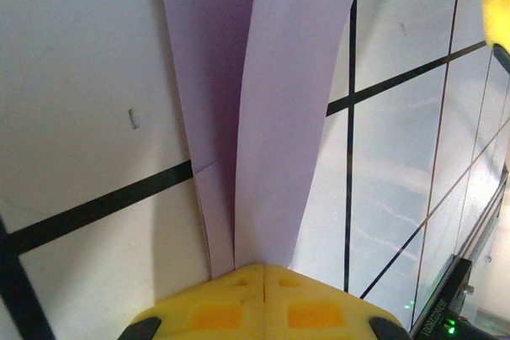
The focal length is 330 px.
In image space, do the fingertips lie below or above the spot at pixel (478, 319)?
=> Above.
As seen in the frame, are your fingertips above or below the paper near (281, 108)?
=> Below.
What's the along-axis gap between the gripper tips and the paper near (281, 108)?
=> 0.015 m.
